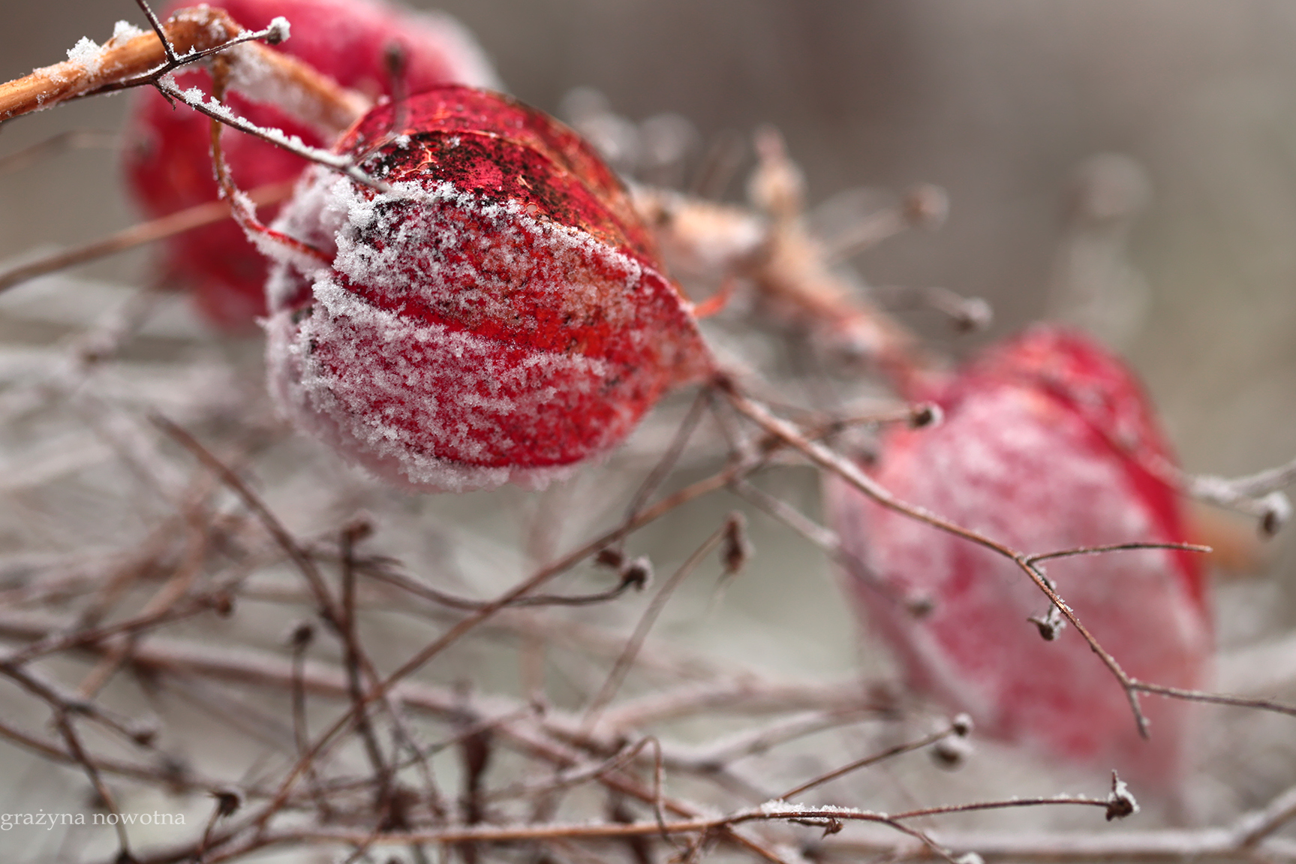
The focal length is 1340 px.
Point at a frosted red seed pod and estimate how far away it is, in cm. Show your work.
Position in the image: (1039, 497)
Opposite edges: (979, 359), (1104, 765)
Size in the image = sqrt((1104 - 979)**2 + (765 - 359)**2) = 425 px
True size ~ 4.9 cm
Distance = focal length * true size / size in the image = 1340 * 4.9 / 425 = 15.4 cm
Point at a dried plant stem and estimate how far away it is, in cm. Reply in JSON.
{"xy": [1129, 681], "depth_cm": 12.4}
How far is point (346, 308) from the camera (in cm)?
10.9
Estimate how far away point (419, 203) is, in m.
0.109
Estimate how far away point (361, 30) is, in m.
0.144
